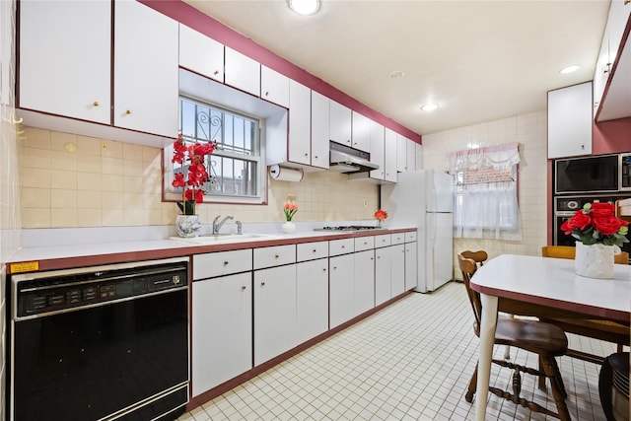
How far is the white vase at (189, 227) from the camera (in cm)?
191.3
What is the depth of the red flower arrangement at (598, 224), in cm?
137.3
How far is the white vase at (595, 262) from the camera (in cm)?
138.6
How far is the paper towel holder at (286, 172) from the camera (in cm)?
266.8
